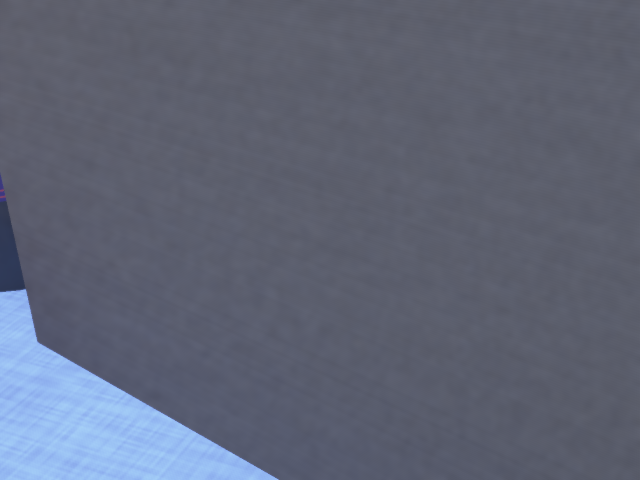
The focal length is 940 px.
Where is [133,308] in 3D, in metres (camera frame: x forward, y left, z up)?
(0.294, 0.058, -0.021)

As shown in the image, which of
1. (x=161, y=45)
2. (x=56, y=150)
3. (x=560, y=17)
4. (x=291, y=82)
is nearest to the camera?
(x=560, y=17)

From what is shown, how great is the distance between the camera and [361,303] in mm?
224

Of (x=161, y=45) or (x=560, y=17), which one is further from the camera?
(x=161, y=45)

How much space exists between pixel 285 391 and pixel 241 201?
0.06 m

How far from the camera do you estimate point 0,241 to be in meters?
0.37

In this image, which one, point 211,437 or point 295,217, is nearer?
point 295,217

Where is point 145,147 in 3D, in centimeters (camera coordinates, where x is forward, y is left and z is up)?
(25.7, 4.8, 2.5)

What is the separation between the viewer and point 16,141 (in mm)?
303

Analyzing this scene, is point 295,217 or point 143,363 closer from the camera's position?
point 295,217

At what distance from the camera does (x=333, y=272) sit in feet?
0.74

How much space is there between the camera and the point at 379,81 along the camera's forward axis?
0.19m

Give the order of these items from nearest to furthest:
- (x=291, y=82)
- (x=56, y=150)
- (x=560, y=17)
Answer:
(x=560, y=17), (x=291, y=82), (x=56, y=150)

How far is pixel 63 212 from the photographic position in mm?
300

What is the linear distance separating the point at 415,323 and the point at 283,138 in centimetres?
5.3

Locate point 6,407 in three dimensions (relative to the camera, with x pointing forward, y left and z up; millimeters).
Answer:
(314, 105, -56)

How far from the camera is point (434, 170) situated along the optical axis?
19.4cm

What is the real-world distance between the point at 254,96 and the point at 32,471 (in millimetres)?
142

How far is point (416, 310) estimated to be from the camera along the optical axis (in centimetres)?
21.3

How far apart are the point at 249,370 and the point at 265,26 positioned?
0.332 feet

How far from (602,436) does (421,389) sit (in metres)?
0.04

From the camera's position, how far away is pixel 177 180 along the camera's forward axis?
0.25 m
